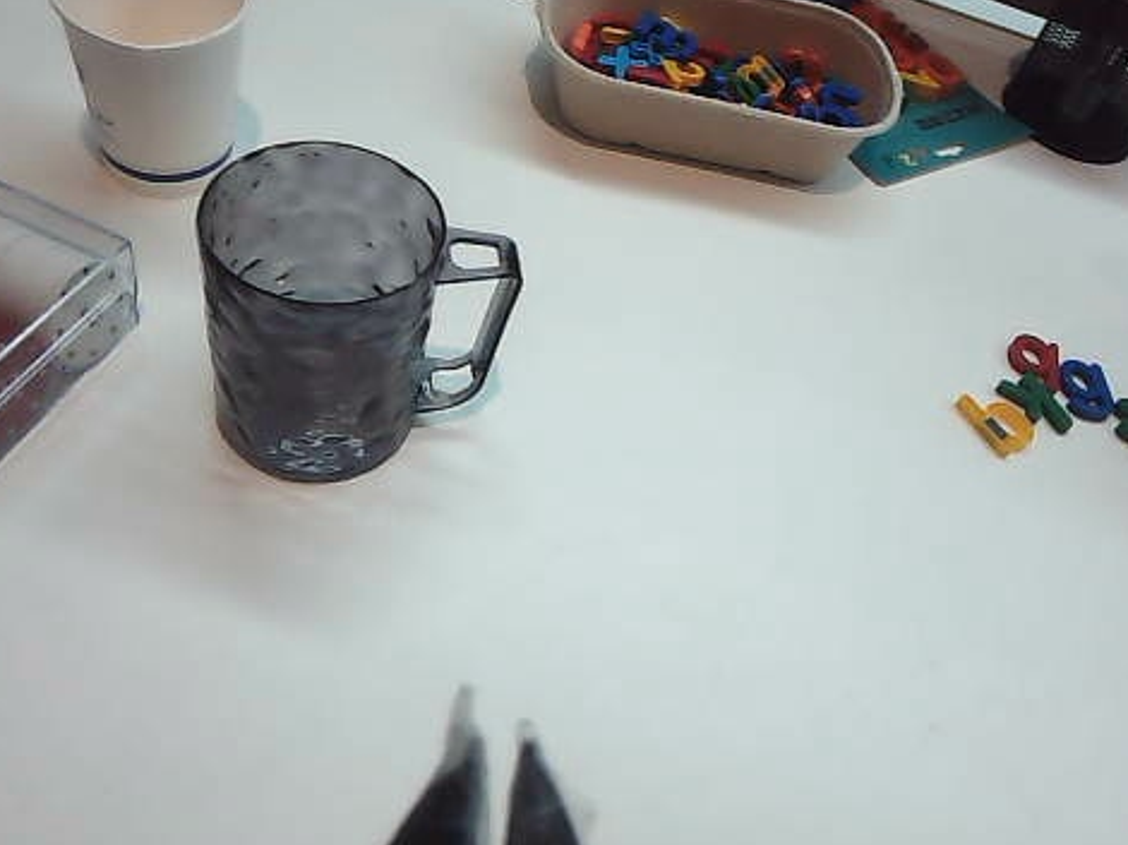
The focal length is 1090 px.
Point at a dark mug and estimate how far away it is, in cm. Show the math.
Location: (325, 238)
Edges: (347, 144), (380, 461)
Apparent span = √((380 - 347)² + (461 - 144)²) = 319 px
Actual span ≈ 11.3 cm
Depth = focal length · actual span / apparent span = 1090 · 11.3 / 319 = 38.6 cm
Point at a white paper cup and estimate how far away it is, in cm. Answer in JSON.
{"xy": [147, 10], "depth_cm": 45.9}
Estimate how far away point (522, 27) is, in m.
0.615
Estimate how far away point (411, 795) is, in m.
0.329
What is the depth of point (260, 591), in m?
0.362
